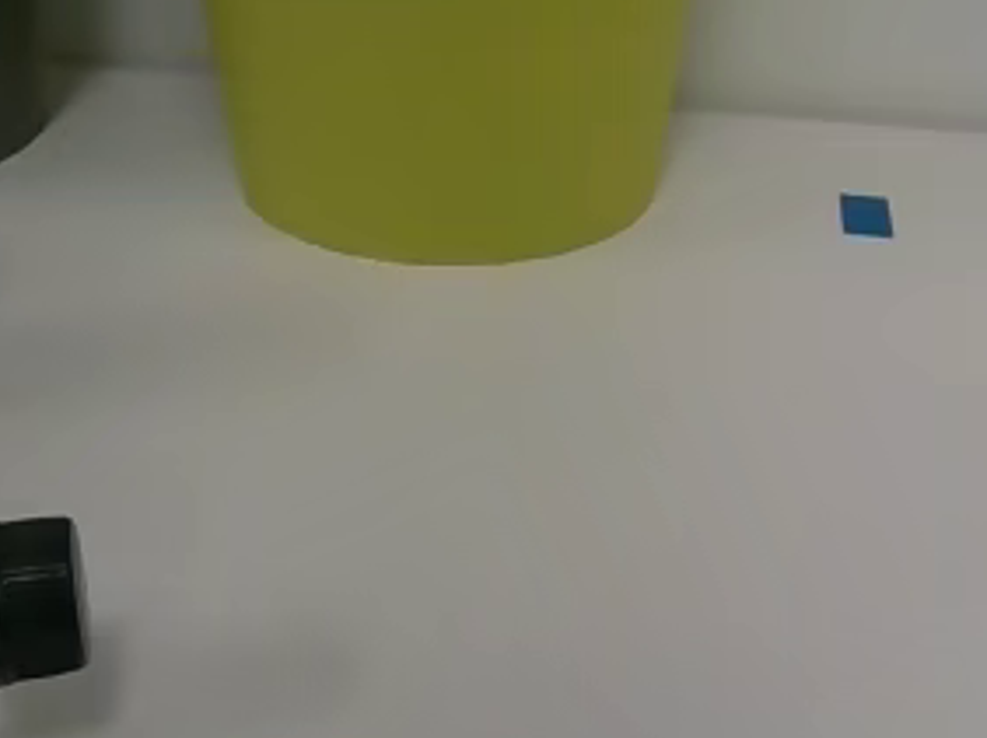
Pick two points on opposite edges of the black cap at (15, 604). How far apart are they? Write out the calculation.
Physical size ≈ 2.9 cm
Endpoints: (8, 521), (22, 678)
Apparent size = sqrt((22 - 8)^2 + (678 - 521)^2) = 158 px
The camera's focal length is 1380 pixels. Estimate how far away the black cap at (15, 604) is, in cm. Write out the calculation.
Depth = focal length * physical size / apparent size = 1380 * 2.9 / 158 = 25.3 cm
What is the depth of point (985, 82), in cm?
60.9
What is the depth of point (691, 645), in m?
0.315
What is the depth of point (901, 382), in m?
0.423
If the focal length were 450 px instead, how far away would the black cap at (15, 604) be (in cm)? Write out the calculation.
Depth = focal length * physical size / apparent size = 450 * 2.9 / 158 = 8.3 cm
